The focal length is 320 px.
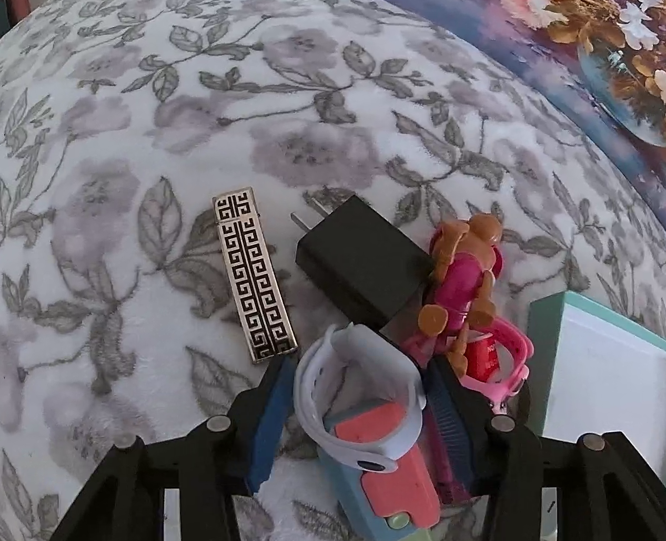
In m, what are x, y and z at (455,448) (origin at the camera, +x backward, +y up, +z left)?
(-0.075, -0.049, -0.033)

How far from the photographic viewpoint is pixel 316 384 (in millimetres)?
136

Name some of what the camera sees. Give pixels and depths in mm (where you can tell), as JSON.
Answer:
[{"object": "white watch band", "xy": [353, 392]}, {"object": "flower painting", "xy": [622, 50]}, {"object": "teal tray", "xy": [543, 339], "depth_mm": 153}]

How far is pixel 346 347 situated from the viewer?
0.135 metres

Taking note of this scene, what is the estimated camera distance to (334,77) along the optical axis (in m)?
0.207

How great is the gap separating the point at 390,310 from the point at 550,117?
30.7 centimetres

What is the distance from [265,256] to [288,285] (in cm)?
2.0

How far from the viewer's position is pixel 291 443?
13.3 centimetres

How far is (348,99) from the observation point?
0.202 m

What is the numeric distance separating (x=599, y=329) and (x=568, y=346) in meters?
0.042

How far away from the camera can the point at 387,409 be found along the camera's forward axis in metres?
0.126

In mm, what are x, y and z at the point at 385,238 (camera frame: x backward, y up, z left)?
(-143, 14, -23)

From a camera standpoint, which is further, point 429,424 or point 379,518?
point 429,424

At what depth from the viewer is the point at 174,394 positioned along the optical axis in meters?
0.129

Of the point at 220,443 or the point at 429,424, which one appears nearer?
the point at 220,443

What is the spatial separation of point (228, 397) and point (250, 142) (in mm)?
138

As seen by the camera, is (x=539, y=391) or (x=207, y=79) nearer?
(x=539, y=391)

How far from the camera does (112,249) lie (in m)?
0.141
